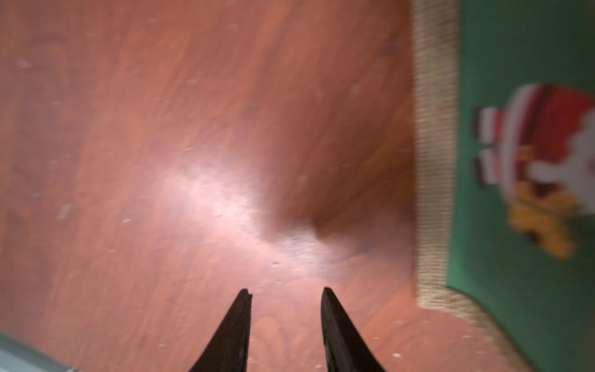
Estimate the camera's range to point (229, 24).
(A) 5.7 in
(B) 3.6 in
B
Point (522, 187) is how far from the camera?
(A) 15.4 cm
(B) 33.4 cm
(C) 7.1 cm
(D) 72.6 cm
C
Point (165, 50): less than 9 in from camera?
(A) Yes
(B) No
A
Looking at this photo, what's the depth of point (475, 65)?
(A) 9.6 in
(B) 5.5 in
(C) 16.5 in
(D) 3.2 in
D
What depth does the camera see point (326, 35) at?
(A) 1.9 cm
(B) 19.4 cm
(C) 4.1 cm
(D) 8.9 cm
D
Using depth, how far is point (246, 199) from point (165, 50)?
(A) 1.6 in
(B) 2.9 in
B
